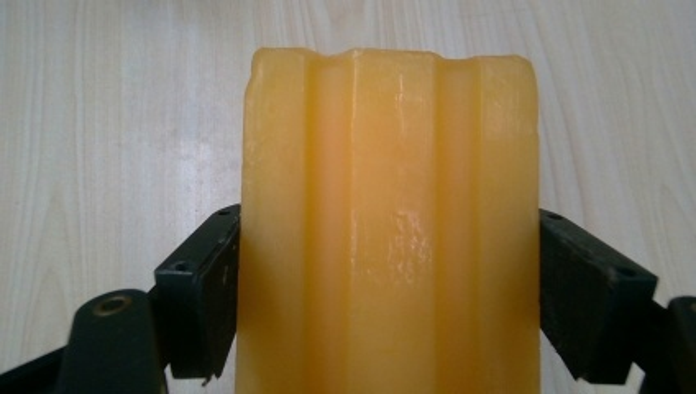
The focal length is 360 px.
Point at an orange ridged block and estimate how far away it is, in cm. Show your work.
Position in the image: (389, 250)
Edge pixels: (243, 221), (537, 221)
Apparent size = 537 - 243 = 294 px
Real size: about 6.7 cm
Distance = focal length * real size / apparent size = 360 * 6.7 / 294 = 8.2 cm
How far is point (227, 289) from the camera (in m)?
0.076
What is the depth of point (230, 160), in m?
0.210
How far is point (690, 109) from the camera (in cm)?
22.4
